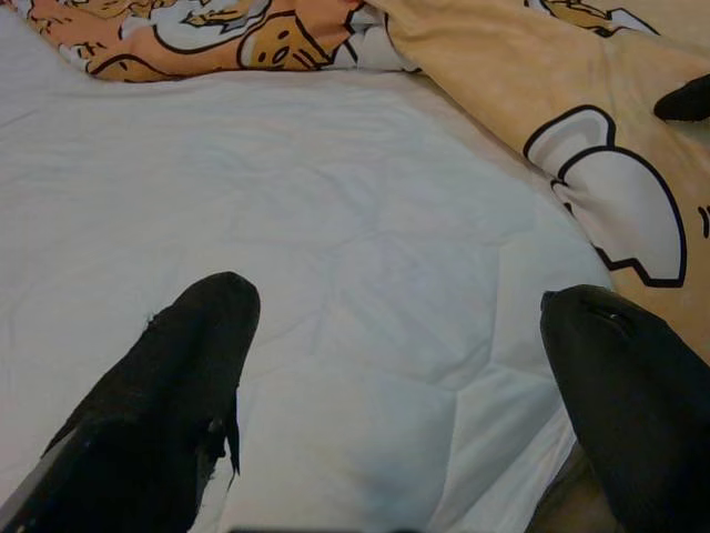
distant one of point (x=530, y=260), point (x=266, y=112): point (x=266, y=112)
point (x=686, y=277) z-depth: 0.327 meters
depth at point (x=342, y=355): 0.286 meters
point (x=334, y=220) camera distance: 0.364 meters
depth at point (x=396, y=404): 0.273 meters
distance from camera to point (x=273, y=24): 0.521 meters
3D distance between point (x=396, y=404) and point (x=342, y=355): 0.045 meters
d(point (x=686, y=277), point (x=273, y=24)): 0.483 meters
